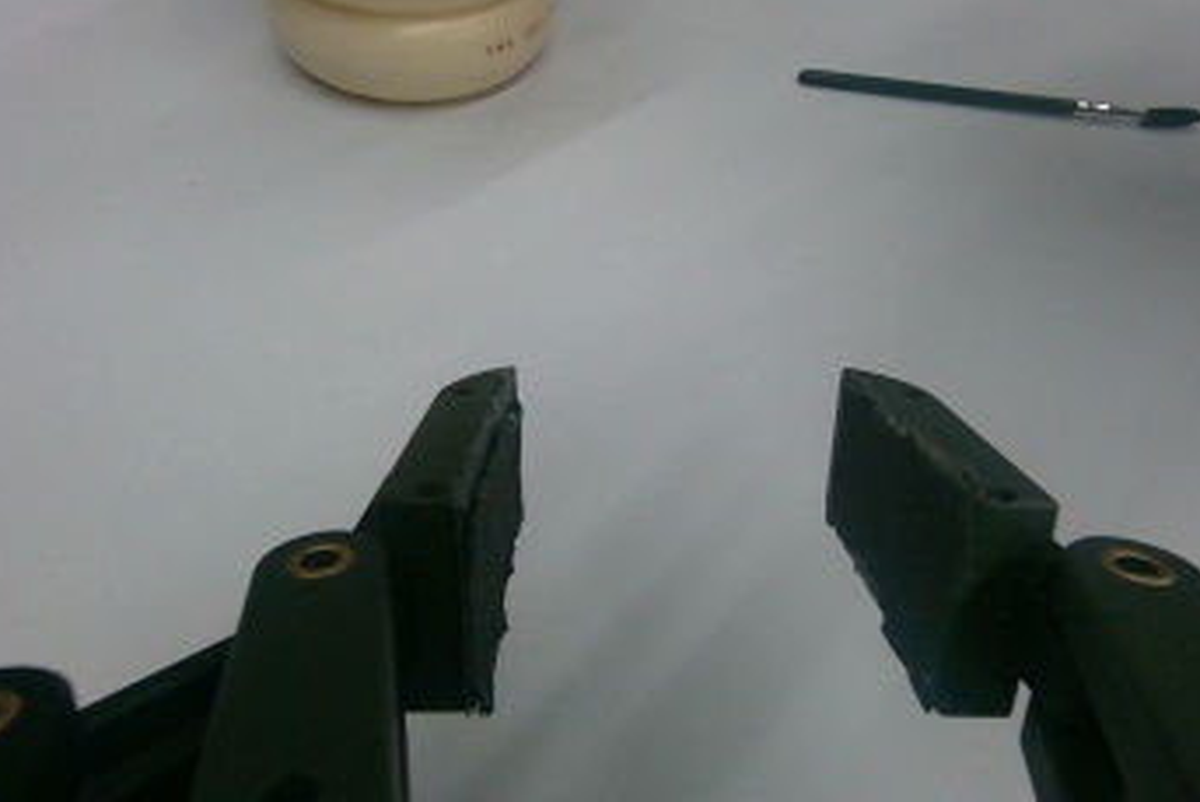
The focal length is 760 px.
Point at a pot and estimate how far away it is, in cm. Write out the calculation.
Position in the image: (404, 29)
Edge pixels: (274, 33), (547, 33)
Apparent size = 547 - 274 = 273 px
Physical size: about 9.3 cm
Depth = focal length * physical size / apparent size = 760 * 9.3 / 273 = 25.9 cm
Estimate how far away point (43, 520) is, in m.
0.168
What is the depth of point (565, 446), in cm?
19.2
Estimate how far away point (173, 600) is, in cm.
16.0
